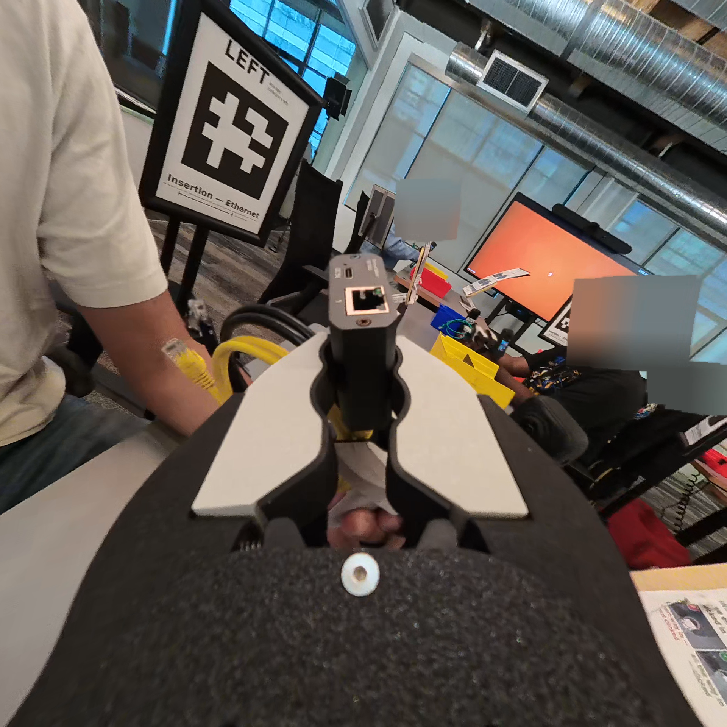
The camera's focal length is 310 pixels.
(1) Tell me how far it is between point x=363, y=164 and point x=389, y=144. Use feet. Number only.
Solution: 1.5
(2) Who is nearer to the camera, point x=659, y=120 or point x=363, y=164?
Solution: point x=659, y=120
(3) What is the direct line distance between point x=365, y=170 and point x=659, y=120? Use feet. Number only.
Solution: 11.3
